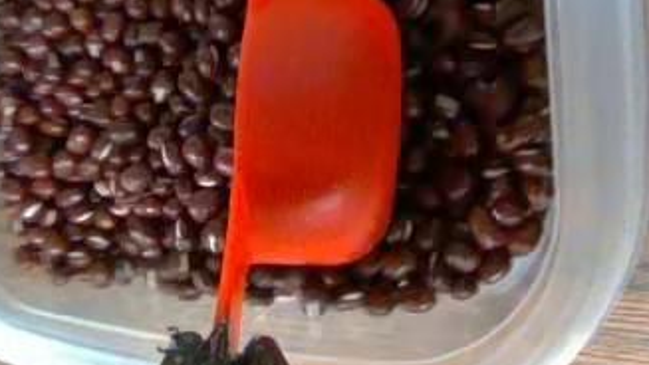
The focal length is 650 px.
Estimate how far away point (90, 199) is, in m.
0.166
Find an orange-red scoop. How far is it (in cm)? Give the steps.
Position in the image: (318, 72)
Endpoints: (234, 158), (396, 173)
Apparent span = √((396 - 234)² + (173 - 158)²) = 163 px
Real span ≈ 3.0 cm
Distance = focal length × real span / apparent span = 650 × 3.0 / 163 = 12.0 cm
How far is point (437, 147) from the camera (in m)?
0.127
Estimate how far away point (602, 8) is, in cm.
8.2
